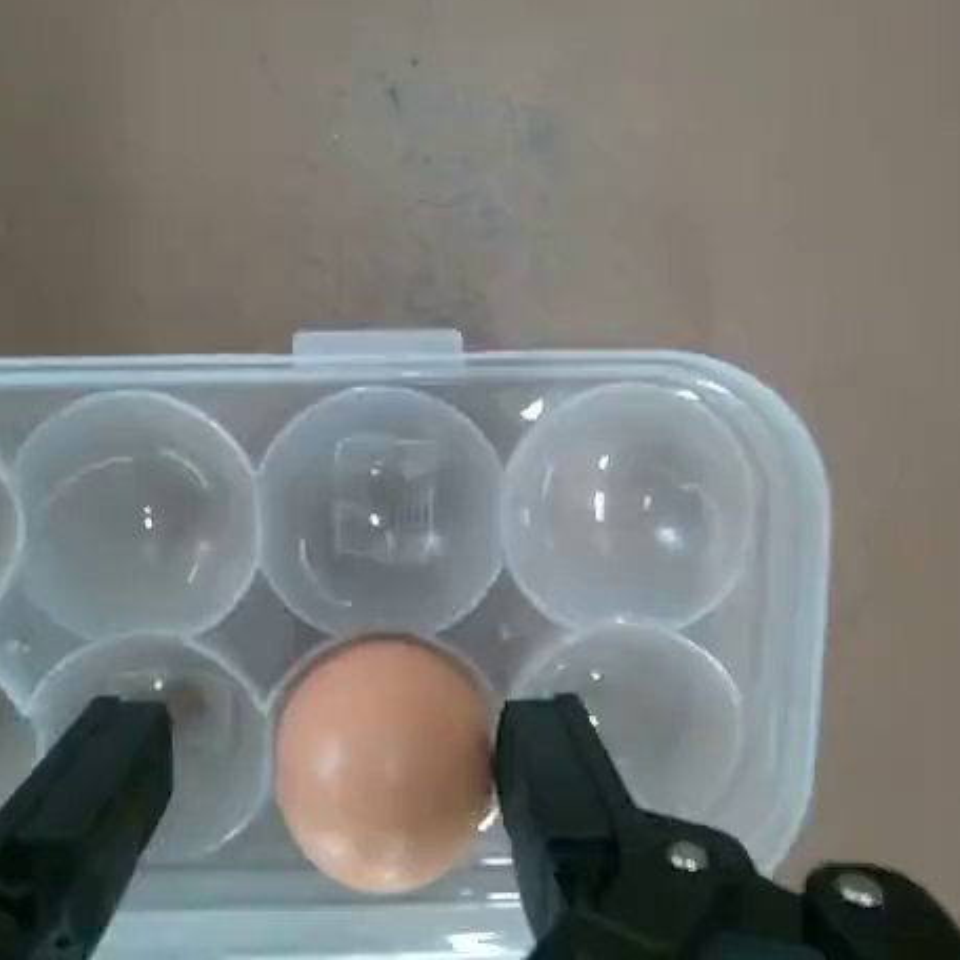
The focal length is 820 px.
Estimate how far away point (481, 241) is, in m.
0.178
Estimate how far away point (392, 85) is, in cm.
17.4
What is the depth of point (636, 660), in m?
0.169
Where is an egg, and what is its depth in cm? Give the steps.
Pixel: (388, 727)
Edges: (384, 638), (384, 891)
Size in the image = 891 - 638 = 253 px
Actual size ≈ 4.4 cm
Depth = focal length * actual size / size in the image = 820 * 4.4 / 253 = 14.3 cm
